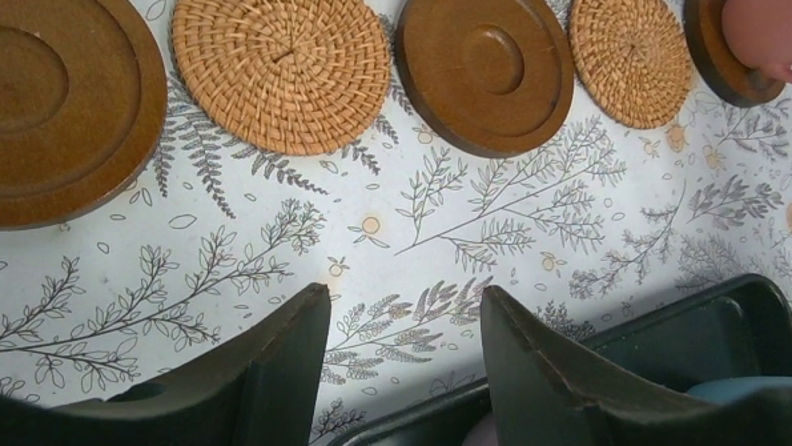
Operator: Give the lateral move that would center the gripper on the pink cup at (780,17).
Robot: right by 244 mm
Operator: In the direction the gripper is pointing, how far off is the pink cup at (780,17)?
Robot: ~242 mm
